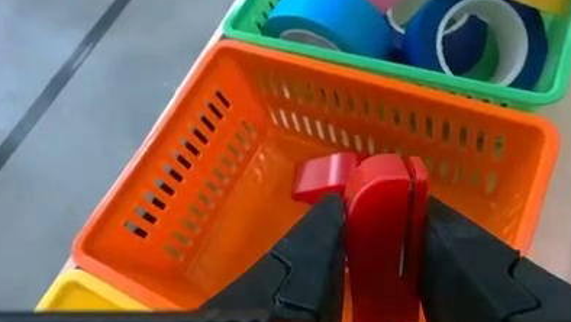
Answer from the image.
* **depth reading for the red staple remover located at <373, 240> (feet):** 0.3
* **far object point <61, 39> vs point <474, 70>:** point <61, 39>
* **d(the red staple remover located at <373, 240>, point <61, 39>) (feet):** 6.3
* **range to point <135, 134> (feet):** 4.6
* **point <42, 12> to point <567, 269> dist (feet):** 6.8
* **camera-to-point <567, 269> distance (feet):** 0.6
